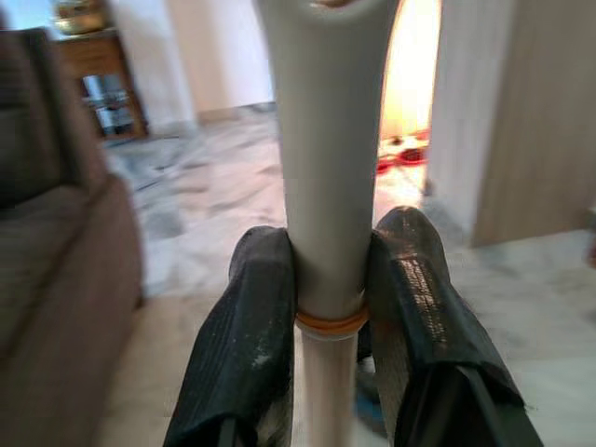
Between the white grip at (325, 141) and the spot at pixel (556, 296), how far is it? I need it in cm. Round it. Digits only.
126
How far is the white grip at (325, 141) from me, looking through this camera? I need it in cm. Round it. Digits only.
7
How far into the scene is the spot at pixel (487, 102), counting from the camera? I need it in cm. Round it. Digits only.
107
